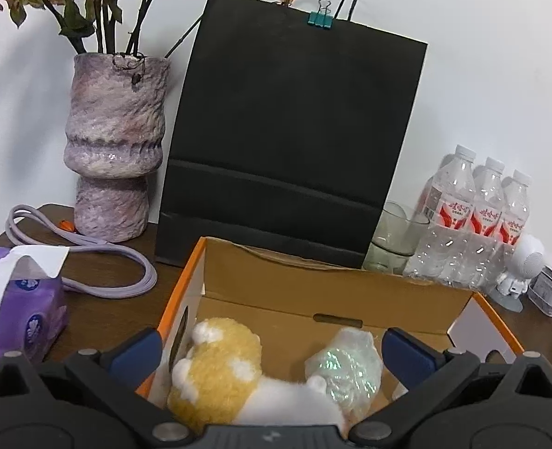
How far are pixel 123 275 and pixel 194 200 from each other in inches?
4.72

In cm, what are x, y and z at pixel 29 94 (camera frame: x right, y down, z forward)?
(-41.5, -22.8, 44.7)

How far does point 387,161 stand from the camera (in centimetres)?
37.6

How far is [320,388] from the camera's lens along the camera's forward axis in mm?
220

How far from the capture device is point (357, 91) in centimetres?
35.6

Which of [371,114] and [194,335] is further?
[371,114]

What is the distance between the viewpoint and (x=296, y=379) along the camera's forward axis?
0.288m

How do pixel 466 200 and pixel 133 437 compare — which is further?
pixel 466 200

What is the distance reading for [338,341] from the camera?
0.883ft

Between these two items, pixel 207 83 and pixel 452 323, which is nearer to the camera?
pixel 207 83

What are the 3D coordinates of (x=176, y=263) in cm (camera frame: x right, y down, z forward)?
(-12.3, 4.7, 41.0)

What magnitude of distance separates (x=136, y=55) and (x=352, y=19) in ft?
0.964

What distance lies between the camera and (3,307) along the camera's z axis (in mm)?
174

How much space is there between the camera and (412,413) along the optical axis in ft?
0.205

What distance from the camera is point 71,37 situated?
1.021ft

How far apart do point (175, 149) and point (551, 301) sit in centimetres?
71.4

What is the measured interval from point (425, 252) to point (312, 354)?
10.95 inches

